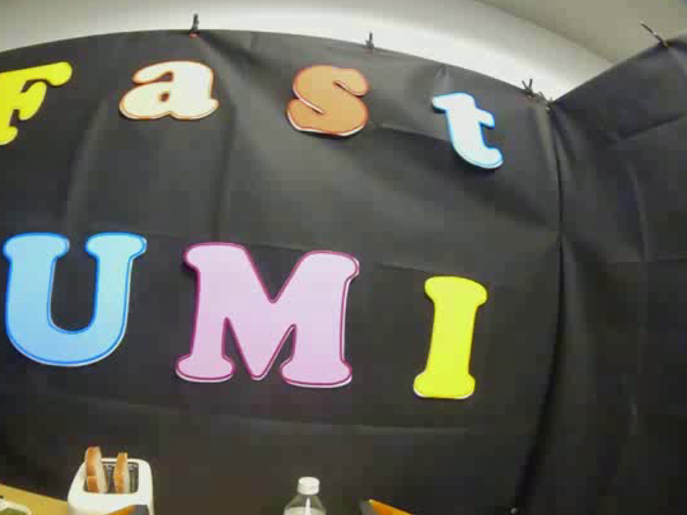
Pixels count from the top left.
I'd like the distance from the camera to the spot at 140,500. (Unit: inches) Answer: 16.6 inches
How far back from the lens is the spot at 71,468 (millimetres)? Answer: 611 millimetres
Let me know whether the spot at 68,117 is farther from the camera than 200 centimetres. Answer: no
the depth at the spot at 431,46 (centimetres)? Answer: 117.0 centimetres
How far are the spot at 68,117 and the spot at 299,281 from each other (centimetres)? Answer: 71.7 centimetres
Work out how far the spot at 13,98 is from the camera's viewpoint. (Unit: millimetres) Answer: 765 millimetres
